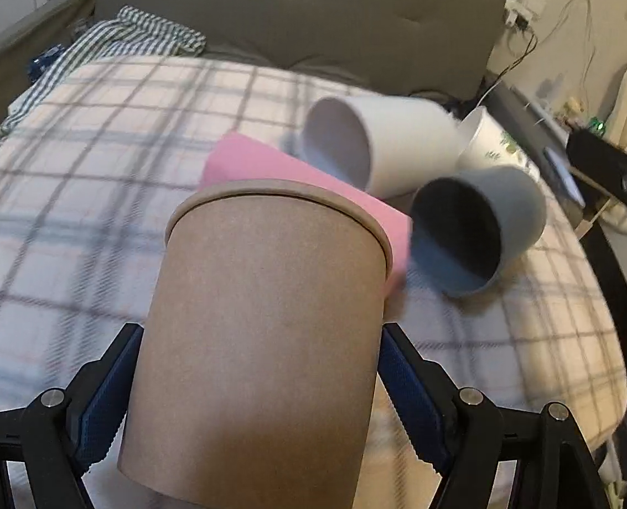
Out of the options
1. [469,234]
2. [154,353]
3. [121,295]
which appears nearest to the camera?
[154,353]

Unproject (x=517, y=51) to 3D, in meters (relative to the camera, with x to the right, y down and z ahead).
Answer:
(0.734, -0.667, 0.859)

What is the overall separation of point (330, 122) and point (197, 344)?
0.174 metres

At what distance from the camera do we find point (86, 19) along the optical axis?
24.50 inches

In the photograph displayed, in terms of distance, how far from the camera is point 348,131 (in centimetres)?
20.7

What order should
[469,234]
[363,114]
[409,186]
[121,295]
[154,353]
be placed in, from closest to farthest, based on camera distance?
[154,353] < [121,295] < [363,114] < [409,186] < [469,234]

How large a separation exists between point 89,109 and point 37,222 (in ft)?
0.414

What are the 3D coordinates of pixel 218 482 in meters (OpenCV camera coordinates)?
(-0.019, 0.052, 0.062)

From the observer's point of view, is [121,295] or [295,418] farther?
[121,295]

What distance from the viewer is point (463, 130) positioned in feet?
0.928

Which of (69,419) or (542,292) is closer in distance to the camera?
(69,419)

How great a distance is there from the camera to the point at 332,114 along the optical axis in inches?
7.94

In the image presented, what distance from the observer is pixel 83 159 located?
0.610 ft

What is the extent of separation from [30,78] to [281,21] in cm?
65.7

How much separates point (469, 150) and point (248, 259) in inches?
9.39

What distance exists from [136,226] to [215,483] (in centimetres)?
15.0

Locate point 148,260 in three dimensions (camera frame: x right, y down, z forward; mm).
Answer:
(-85, 3, 161)

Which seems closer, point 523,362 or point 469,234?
point 523,362

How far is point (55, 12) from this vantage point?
1.640 ft

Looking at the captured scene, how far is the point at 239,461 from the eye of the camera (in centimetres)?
6.5

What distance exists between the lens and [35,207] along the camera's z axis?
0.503ft

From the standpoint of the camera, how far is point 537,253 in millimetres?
276

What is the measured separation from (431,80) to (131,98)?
876 millimetres
